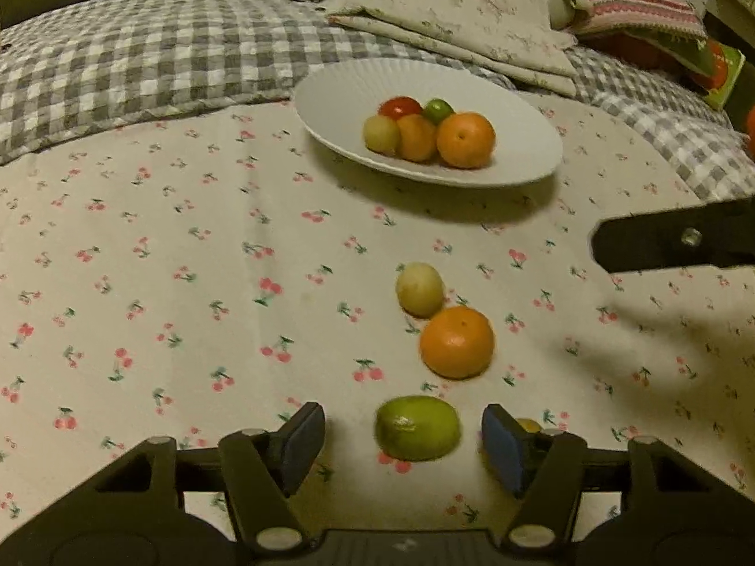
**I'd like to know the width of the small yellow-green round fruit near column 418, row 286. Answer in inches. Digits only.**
1.0

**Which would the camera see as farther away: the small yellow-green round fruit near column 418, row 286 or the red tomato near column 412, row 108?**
red tomato

